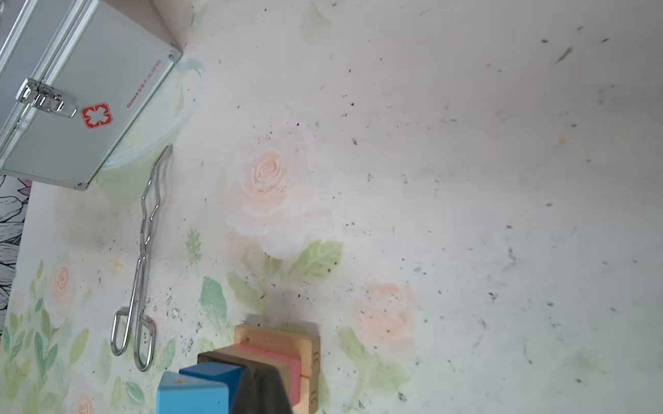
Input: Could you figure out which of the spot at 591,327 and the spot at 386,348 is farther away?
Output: the spot at 386,348
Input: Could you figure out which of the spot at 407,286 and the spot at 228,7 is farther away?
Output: the spot at 228,7
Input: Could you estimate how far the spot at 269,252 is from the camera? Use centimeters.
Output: 30.4 centimeters
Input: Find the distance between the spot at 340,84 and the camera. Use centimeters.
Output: 29.9 centimeters
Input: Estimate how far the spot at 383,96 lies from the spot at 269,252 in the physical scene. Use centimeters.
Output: 15.4 centimeters
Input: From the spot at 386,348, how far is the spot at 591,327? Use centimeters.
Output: 11.0 centimeters
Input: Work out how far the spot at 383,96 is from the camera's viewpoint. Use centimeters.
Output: 28.2 centimeters
